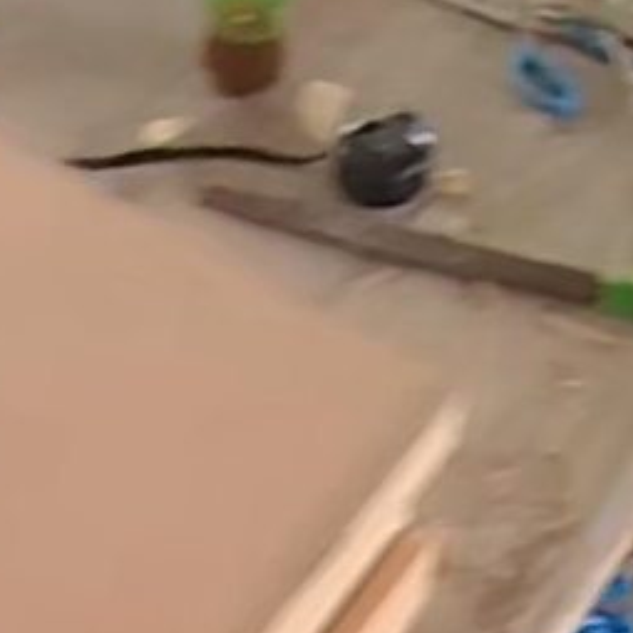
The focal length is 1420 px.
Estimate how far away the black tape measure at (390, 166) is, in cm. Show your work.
Endpoints: (331, 159), (433, 159)
Physical size ≈ 6.5 cm
Apparent size = 433 - 331 = 102 px
Depth = focal length * physical size / apparent size = 1420 * 6.5 / 102 = 90.5 cm
